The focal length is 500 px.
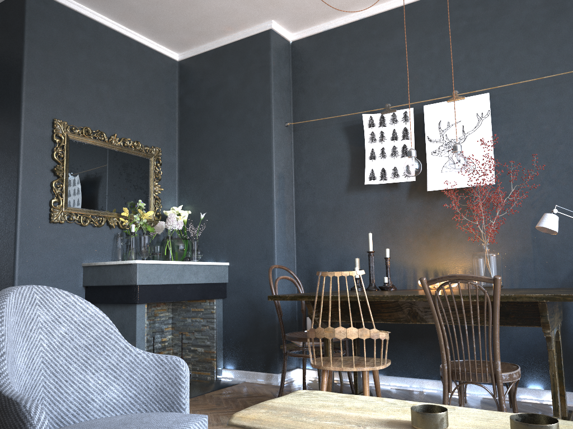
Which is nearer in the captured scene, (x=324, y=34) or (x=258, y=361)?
(x=258, y=361)

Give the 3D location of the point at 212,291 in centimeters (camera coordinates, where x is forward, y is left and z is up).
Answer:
(410, 61, -57)

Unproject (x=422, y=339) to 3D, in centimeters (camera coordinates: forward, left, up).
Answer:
(361, -99, -86)

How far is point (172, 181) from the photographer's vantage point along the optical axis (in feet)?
15.2

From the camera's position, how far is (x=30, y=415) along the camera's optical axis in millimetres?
1007

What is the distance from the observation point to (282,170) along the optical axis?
4.19 m

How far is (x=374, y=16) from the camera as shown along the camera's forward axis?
4044mm

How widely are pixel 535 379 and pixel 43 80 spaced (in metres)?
3.97

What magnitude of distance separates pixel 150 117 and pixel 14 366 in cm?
349

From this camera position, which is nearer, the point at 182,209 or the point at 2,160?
the point at 2,160

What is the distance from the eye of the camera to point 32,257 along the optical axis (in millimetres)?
3436

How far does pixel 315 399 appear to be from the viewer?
109 cm

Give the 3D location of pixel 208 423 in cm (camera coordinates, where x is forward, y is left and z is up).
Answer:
(286, 45, -116)

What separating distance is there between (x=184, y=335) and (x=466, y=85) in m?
3.04

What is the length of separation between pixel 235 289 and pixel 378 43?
7.67 ft

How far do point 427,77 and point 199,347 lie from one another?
2.85 m

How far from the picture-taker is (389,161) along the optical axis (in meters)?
3.77

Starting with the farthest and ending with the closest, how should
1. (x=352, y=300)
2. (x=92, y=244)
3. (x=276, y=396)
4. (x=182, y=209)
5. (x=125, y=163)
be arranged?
(x=182, y=209), (x=125, y=163), (x=92, y=244), (x=276, y=396), (x=352, y=300)

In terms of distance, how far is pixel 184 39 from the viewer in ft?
14.7

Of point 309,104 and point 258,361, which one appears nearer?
point 258,361

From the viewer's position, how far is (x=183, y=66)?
15.7 feet

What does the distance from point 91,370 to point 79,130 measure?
2.75 m

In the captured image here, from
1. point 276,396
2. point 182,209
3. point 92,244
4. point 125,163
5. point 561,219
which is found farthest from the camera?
point 182,209
